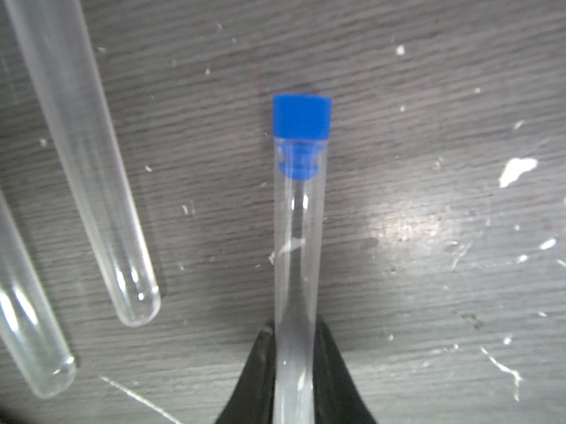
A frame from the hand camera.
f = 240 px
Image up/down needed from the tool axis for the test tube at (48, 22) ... up
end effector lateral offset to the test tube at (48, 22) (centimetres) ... left 6.7
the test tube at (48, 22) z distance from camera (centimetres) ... 6.6
